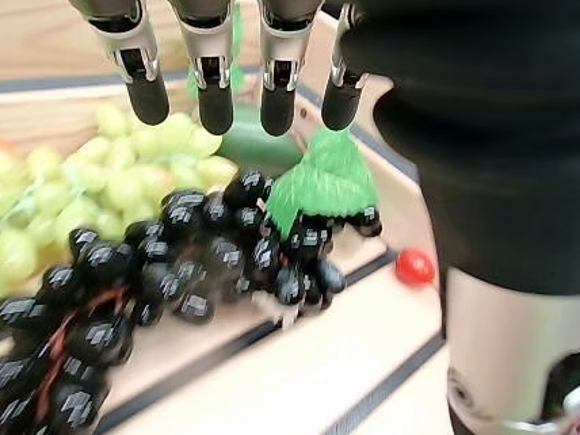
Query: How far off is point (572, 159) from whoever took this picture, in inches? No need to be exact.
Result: about 2 inches
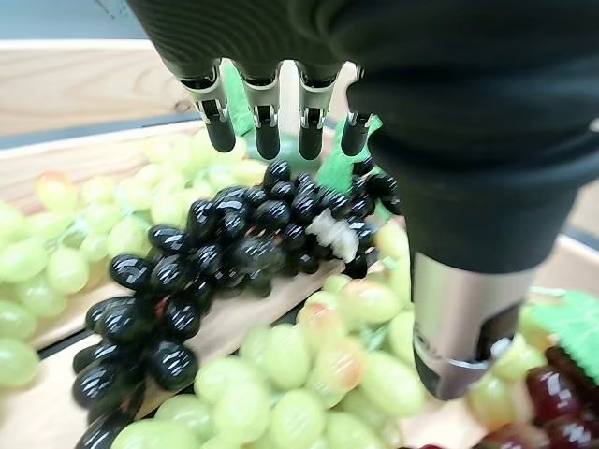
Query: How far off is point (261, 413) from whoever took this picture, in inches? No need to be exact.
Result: about 5 inches
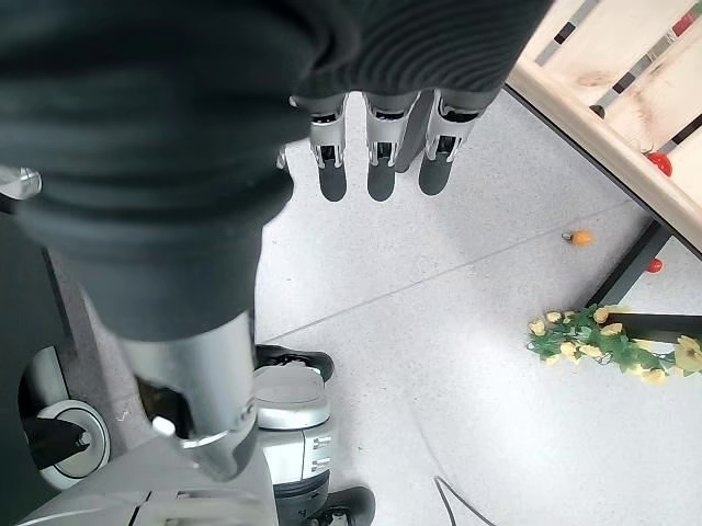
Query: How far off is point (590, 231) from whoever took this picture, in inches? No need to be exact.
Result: about 27 inches
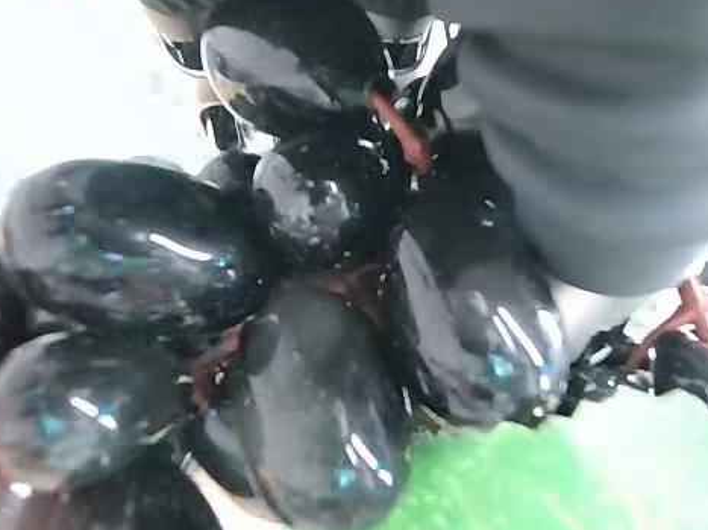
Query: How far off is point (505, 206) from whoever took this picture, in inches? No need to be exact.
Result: about 3 inches
